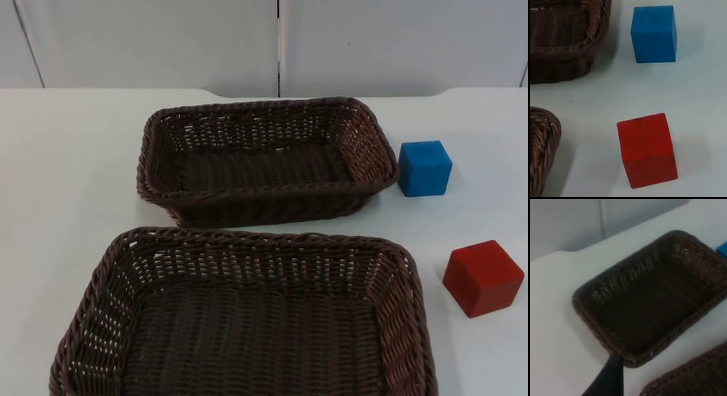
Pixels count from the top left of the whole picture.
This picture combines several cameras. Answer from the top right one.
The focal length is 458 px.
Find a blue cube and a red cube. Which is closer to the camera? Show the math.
Blue cube: at (654, 34), depth ≈ 53.7 cm
Red cube: at (647, 149), depth ≈ 42.5 cm
Compare the depths: 42.5 < 53.7
Closer to the camera: red cube
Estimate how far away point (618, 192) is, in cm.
45.3
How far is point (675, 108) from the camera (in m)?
0.521
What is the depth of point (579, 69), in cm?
53.8
